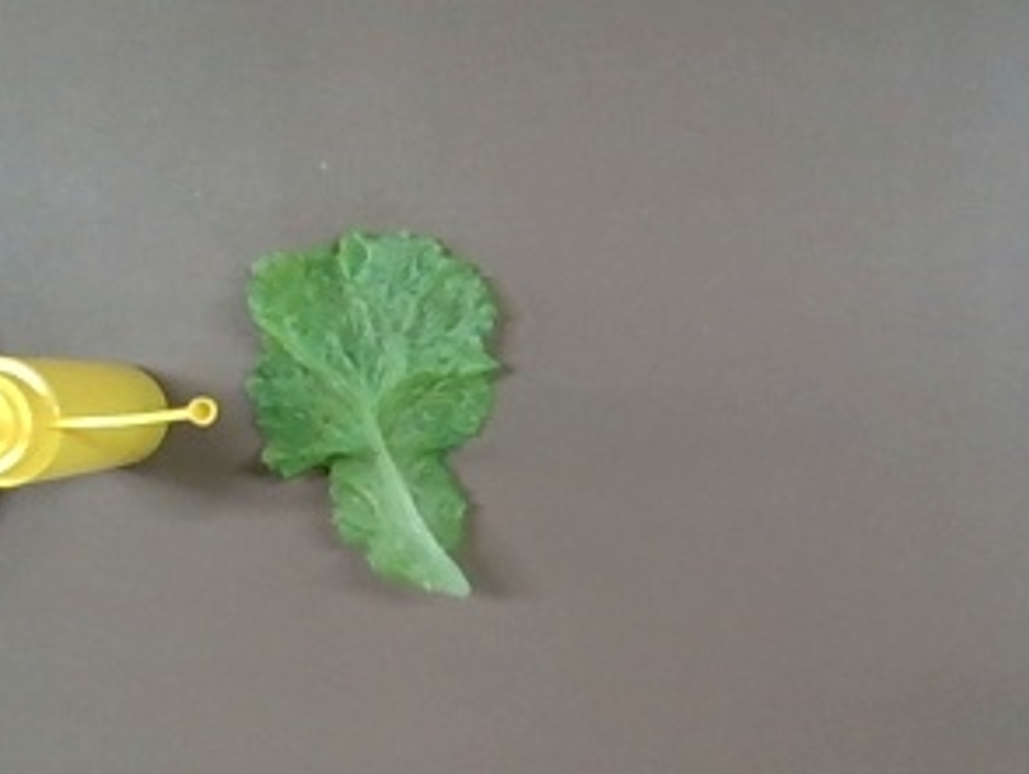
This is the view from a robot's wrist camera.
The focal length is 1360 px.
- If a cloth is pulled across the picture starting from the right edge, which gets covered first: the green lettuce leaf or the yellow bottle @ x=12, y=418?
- The green lettuce leaf
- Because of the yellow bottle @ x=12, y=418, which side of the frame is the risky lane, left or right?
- Left
